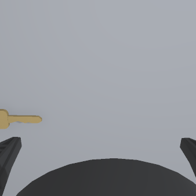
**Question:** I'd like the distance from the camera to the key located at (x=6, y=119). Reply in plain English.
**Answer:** Looking through the camera, the key located at (x=6, y=119) is about 0.214 m away.

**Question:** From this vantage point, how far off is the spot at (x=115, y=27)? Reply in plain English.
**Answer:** The spot at (x=115, y=27) lies at roughly 0.184 m from the camera.

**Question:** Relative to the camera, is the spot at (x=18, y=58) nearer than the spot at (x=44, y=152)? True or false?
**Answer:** true

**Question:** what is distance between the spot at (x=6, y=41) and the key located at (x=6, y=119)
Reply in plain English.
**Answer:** The real-world distance between the spot at (x=6, y=41) and the key located at (x=6, y=119) is approximately 0.077 m.

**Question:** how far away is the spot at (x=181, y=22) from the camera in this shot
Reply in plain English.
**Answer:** The photo places the spot at (x=181, y=22) at a depth of 0.183 m.

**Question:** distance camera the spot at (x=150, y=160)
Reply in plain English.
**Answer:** Looking through the camera, the spot at (x=150, y=160) is about 0.240 m away.

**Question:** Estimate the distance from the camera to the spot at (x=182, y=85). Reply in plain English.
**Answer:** In camera coordinates, the spot at (x=182, y=85) has a depth of 0.206 m.

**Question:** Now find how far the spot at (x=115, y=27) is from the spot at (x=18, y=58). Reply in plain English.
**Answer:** Going straight from the spot at (x=18, y=58) to the spot at (x=115, y=27) covers 0.093 m.

